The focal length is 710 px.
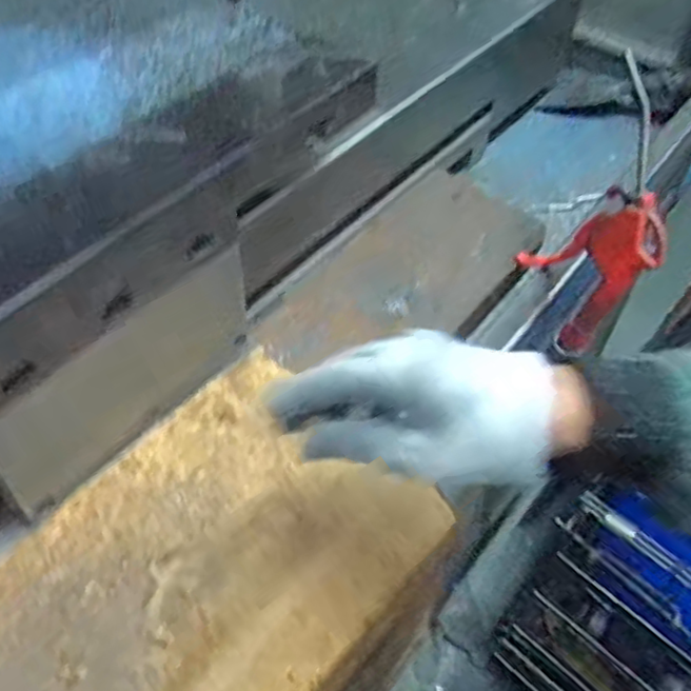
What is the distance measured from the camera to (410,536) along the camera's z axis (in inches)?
16.82

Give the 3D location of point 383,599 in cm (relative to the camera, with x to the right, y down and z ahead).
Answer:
(2.2, 14.6, 41.0)

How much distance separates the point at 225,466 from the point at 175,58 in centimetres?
25.9

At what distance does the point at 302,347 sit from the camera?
0.512 meters

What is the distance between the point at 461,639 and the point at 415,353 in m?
0.976

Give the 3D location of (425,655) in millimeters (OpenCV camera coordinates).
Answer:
(127, 494, 1135)

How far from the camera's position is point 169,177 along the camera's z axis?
1.233ft

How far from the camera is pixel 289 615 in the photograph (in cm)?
38.9

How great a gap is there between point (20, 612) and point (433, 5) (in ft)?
2.667

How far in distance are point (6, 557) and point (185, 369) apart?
14.5 centimetres

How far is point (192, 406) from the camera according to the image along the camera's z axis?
1.519 ft

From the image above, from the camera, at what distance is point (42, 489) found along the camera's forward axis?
15.84 inches

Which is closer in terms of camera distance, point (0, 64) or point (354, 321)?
point (0, 64)

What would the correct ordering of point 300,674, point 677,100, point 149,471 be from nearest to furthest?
1. point 300,674
2. point 149,471
3. point 677,100

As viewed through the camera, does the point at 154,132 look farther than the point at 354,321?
No

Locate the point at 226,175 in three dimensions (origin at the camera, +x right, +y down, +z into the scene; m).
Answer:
(-0.064, -0.092, 0.387)

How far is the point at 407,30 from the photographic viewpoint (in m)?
0.952

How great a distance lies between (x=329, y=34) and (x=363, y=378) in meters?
0.872

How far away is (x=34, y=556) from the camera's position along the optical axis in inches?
15.52

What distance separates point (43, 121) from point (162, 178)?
0.293ft

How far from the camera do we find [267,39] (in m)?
0.476

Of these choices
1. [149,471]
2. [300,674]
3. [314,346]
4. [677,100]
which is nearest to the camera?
[300,674]

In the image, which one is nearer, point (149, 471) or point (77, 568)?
point (77, 568)
